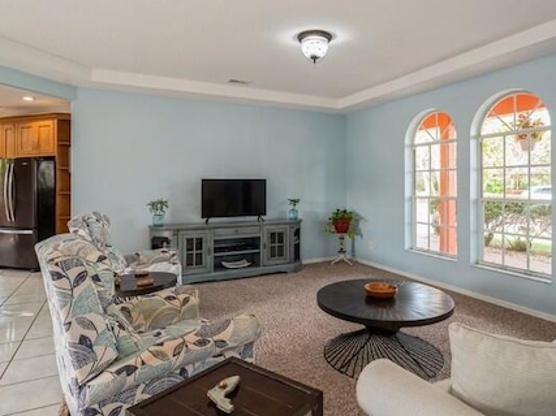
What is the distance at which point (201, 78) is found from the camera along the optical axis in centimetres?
502

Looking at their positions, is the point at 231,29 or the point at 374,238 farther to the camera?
the point at 374,238

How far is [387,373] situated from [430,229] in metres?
4.30

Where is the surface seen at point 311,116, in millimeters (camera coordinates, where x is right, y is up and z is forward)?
(589, 1568, 6380)

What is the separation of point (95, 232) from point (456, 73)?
158 inches

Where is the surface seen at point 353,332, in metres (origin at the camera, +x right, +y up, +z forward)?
(0.67, -1.09, 3.36)

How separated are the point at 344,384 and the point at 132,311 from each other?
1487 millimetres

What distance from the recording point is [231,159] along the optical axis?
19.3 ft

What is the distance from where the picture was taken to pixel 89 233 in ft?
10.7

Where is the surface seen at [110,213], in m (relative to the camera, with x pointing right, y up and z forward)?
(-2.21, -0.06, 5.27)

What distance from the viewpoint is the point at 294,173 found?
6316 mm

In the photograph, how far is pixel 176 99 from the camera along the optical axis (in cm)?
553

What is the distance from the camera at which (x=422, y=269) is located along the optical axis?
16.8 ft

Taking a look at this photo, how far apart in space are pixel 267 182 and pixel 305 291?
207 centimetres

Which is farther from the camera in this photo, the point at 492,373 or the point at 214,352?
the point at 214,352

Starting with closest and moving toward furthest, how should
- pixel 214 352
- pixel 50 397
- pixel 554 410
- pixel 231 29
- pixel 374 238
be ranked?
pixel 554 410 < pixel 214 352 < pixel 50 397 < pixel 231 29 < pixel 374 238

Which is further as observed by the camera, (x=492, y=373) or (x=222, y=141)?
(x=222, y=141)

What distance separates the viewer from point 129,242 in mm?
5384

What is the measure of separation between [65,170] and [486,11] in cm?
632

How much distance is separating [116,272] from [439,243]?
3.94m

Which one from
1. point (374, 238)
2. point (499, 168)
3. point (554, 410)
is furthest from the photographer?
point (374, 238)

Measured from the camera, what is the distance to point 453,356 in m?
1.19

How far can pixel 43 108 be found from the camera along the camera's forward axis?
656 cm
